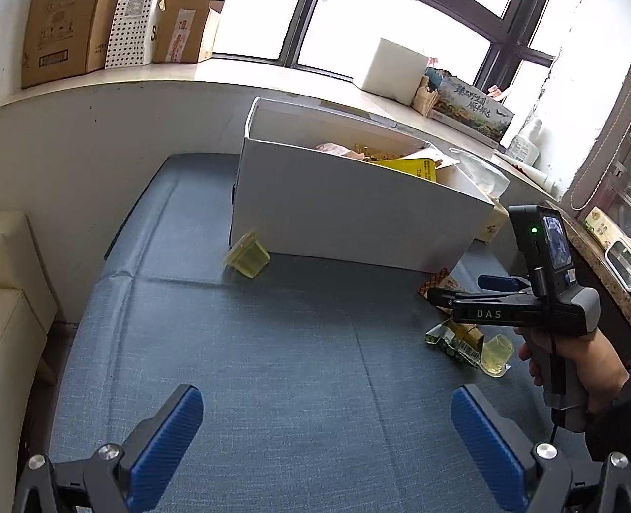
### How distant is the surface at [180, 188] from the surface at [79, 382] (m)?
0.285

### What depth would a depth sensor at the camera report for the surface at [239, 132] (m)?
0.470

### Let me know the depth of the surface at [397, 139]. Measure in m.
0.455

